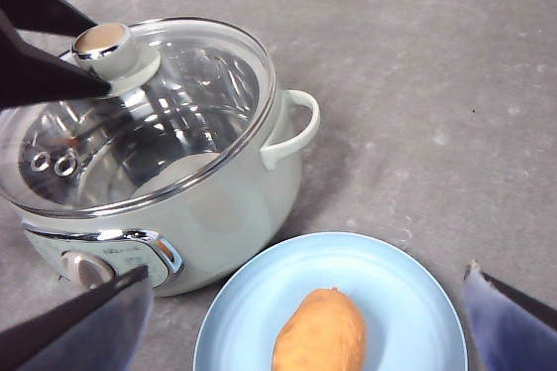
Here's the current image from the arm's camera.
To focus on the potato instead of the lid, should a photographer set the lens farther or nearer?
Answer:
Nearer.
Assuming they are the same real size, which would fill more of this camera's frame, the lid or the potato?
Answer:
The potato.
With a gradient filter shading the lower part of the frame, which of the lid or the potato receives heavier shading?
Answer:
The potato.
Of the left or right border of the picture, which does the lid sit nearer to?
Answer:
Left.
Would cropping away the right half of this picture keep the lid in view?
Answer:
Yes.
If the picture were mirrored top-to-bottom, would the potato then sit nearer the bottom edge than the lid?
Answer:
No.
